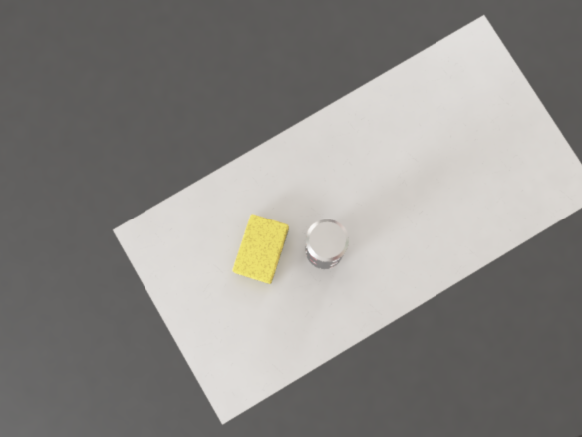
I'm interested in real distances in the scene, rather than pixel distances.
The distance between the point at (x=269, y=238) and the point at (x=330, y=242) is 13 cm.
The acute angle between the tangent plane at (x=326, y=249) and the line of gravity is 90°.
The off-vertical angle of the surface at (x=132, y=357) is 90°.
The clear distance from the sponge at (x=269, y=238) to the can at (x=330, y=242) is 3 cm.
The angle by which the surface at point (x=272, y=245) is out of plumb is 90°.
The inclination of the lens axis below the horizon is 81°.
